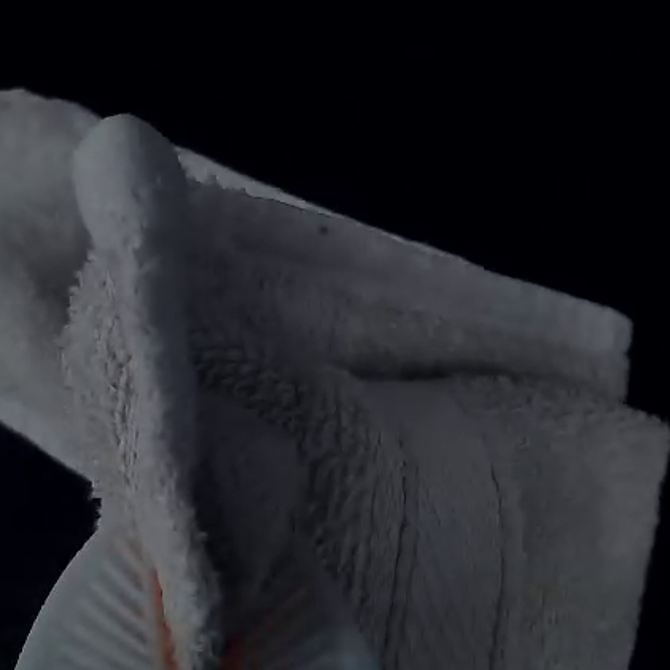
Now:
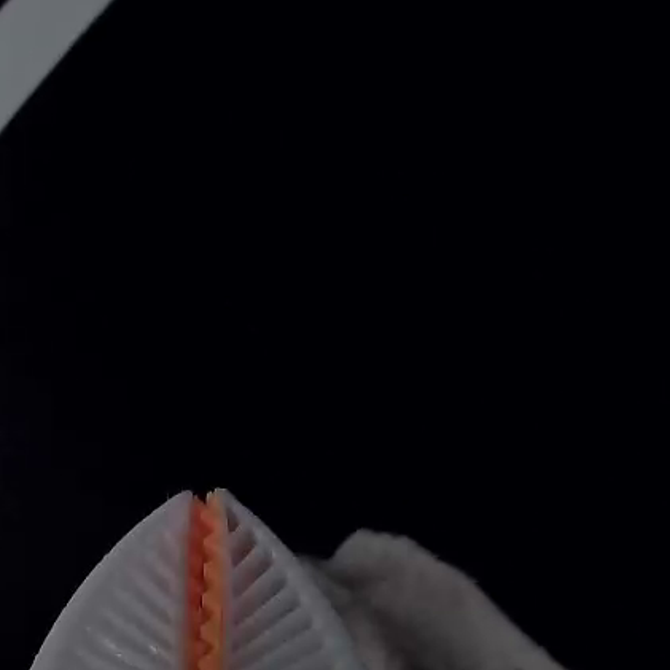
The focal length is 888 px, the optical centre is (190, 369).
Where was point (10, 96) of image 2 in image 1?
out of view
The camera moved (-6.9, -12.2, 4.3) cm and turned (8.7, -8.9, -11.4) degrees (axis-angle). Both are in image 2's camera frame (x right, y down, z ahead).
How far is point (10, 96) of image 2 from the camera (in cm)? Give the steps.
Match in image 1: out of view, so can't triangulate
Depth by eye: about 65.1 cm
